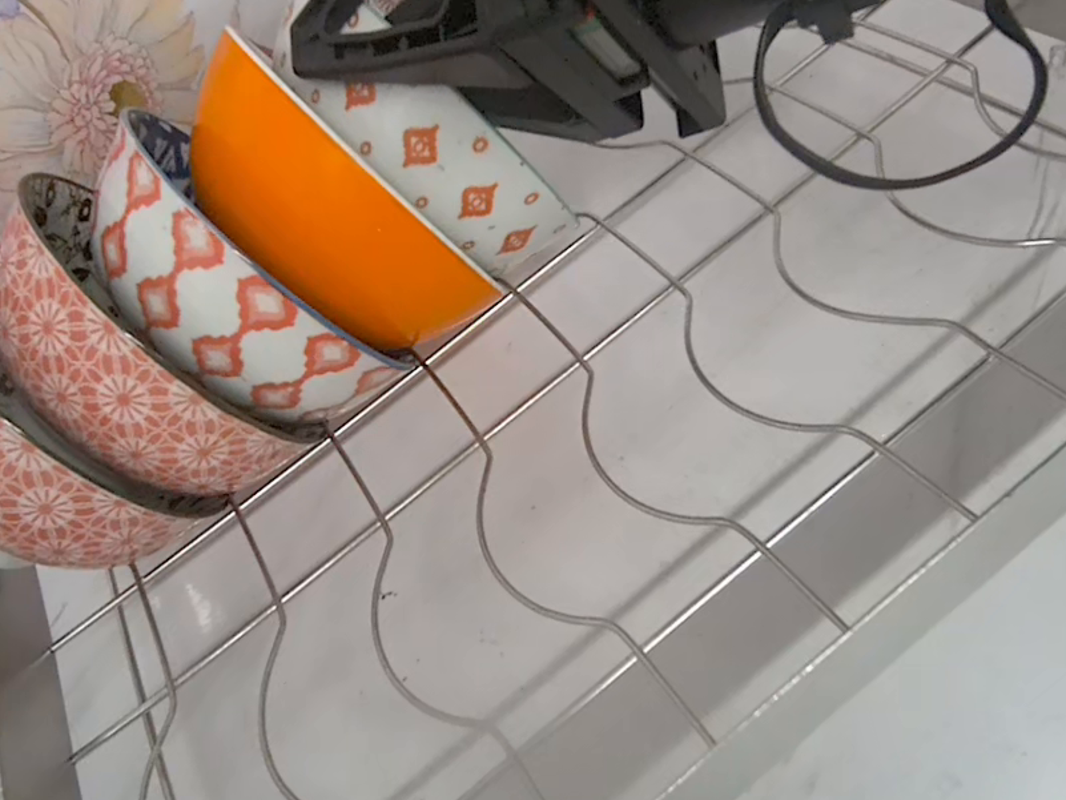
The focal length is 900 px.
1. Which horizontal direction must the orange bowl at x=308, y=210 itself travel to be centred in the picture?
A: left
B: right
B
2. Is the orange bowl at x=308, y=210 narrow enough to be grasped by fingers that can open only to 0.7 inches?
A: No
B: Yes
A
